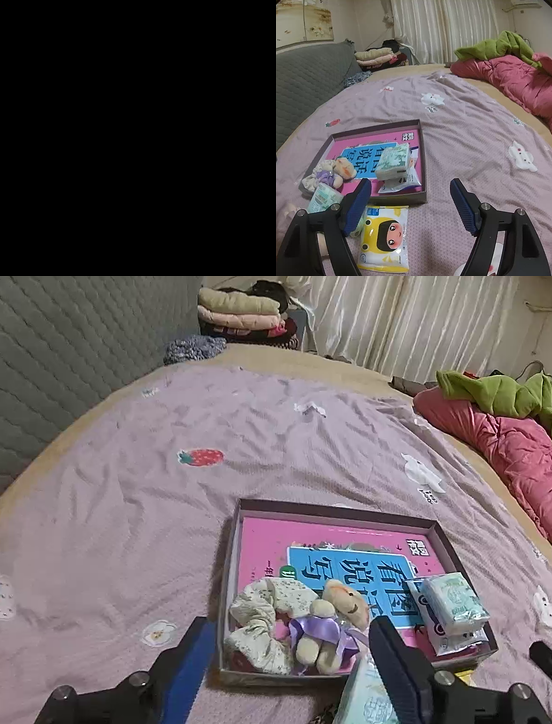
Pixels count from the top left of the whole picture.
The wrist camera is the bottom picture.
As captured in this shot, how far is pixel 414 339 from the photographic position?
2.242 metres

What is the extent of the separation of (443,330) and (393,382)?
176.3cm

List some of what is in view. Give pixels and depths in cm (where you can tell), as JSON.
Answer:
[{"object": "floral scrunchie", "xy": [257, 626], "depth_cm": 22.6}, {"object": "shallow dark box", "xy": [334, 510], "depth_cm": 38.6}, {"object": "purple dress", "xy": [325, 626], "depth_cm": 21.9}, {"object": "teal tissue pack", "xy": [367, 705], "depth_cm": 15.7}, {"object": "grey quilted headboard", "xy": [41, 338]}]

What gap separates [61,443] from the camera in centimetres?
45.8

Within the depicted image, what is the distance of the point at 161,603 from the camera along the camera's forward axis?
258 mm

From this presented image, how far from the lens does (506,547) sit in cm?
42.6

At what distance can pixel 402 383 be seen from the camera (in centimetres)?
125.3

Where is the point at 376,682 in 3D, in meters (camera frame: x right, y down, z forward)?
(0.074, 0.133, 0.170)

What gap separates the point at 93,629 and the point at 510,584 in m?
0.594

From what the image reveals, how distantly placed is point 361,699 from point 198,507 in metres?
0.299

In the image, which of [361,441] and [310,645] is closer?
[310,645]

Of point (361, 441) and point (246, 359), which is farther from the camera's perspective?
point (246, 359)

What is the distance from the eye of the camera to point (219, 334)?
151.2 centimetres

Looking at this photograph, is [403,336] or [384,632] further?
[403,336]

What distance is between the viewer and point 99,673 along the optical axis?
7.06 inches

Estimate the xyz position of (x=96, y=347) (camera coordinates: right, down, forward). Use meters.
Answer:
(-0.489, -0.439, 0.590)

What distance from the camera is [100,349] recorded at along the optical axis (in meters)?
0.610

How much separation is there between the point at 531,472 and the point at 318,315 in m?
2.297
